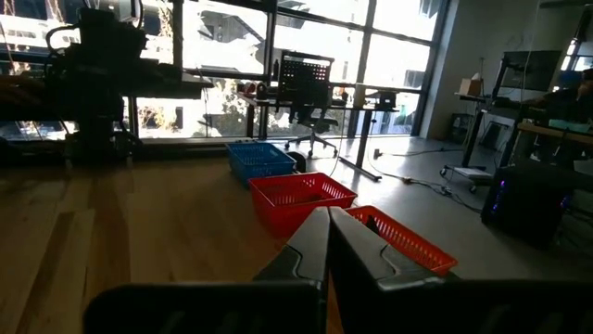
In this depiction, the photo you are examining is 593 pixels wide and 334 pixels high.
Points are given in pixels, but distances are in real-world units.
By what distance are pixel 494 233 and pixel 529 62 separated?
1653 mm

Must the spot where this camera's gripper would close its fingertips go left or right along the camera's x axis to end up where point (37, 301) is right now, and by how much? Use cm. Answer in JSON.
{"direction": "left", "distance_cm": 26.5}

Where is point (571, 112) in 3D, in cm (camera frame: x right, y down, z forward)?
(218.2, -43.8, 241.5)

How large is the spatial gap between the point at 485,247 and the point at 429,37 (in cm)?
349.8

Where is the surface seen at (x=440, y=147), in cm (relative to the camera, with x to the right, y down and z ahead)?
(217.8, -31.0, 472.2)

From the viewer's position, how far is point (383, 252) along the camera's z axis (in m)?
0.07

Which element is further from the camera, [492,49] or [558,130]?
[492,49]

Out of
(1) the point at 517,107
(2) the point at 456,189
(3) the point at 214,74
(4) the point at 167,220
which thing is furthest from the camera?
(3) the point at 214,74

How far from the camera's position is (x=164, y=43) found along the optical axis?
115.74 inches

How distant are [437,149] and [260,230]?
464.1 cm

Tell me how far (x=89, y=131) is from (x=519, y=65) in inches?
134.28

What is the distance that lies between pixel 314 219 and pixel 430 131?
523.8cm

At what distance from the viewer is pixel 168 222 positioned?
44.4 centimetres

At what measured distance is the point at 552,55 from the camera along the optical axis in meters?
2.62

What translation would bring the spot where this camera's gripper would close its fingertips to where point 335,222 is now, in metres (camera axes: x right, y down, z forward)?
(-0.001, -0.002, -0.020)

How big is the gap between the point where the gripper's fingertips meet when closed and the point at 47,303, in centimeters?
32.8

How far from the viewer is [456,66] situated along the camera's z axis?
183.00 inches

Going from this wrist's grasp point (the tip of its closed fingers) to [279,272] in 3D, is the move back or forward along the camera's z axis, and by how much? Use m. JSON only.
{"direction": "back", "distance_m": 0.048}

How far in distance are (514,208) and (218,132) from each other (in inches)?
119.26

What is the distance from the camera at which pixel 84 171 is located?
22.44 inches

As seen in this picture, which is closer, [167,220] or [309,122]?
[167,220]

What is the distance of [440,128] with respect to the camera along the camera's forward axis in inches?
193.65

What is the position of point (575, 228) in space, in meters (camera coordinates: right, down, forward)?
(2.339, 0.530, 2.546)

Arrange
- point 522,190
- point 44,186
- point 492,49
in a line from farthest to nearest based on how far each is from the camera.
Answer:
1. point 492,49
2. point 522,190
3. point 44,186

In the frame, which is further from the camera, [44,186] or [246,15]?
[246,15]

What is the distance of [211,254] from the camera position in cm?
38.4

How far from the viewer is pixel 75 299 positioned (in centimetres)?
29.2
